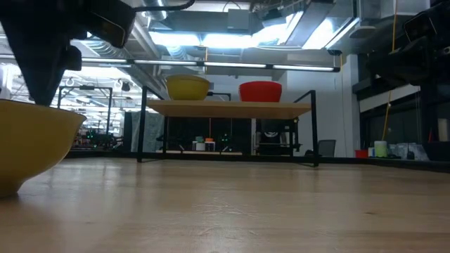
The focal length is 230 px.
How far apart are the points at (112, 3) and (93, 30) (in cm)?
4.4
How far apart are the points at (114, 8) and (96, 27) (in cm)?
3.4
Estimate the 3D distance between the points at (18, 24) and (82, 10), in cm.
6.6
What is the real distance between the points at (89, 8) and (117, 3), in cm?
3.0
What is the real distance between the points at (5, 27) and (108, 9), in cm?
9.3
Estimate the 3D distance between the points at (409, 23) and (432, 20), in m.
0.036
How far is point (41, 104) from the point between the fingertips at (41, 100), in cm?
1.3
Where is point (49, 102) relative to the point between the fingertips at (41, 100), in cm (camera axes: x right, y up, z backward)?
-0.3, -0.1, -1.3
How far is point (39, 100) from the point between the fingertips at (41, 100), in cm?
1.4
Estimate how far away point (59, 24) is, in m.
0.212
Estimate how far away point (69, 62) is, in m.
0.270
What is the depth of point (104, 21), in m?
0.257
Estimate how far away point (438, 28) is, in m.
0.339
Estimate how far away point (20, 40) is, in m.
0.201
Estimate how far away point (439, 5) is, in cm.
33.4
